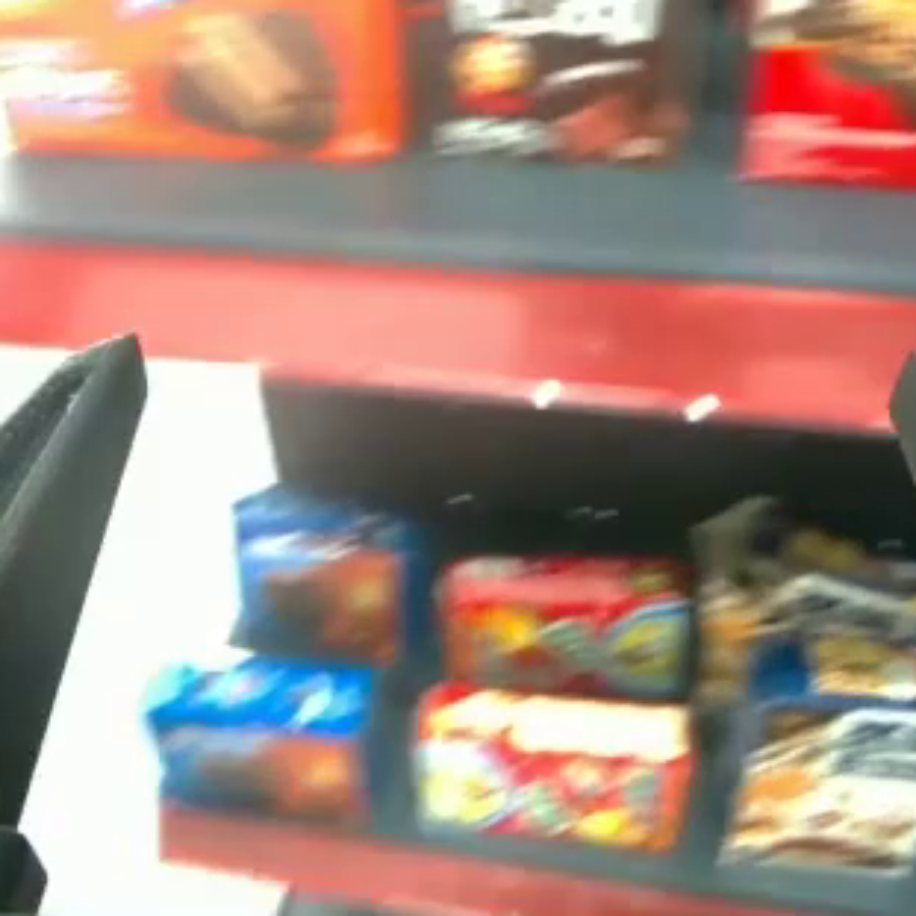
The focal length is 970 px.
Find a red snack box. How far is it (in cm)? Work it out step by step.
Location: (543, 764)
Opposite edges: (417, 753), (687, 780)
Size in the image = sqrt((687 - 417)^2 + (780 - 753)^2) = 271 px
Real size: about 16.0 cm
Distance from the camera = focal length * real size / size in the image = 970 * 16.0 / 271 = 57.3 cm
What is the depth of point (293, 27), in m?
0.346
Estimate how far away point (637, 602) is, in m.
0.582
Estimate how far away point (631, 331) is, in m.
0.318
